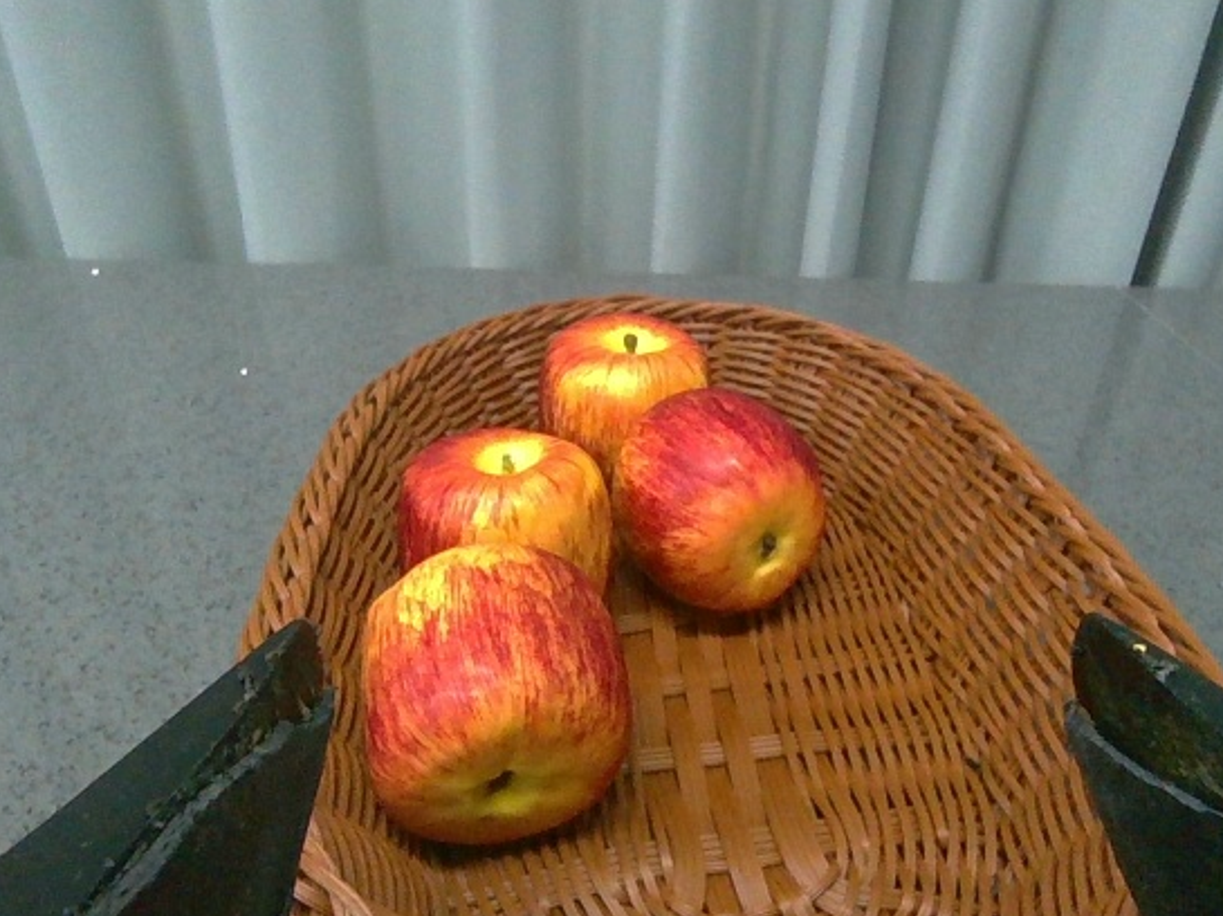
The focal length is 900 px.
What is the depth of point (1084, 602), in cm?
24.9
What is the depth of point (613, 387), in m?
0.32
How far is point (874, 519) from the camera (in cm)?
35.1
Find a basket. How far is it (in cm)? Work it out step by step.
Pixel: (849, 786)
Edges: (243, 630), (1192, 630)
Size in the image = 1192 - 243 = 949 px
True size ≈ 24.0 cm
Depth = focal length · true size / size in the image = 900 · 24.0 / 949 = 22.8 cm
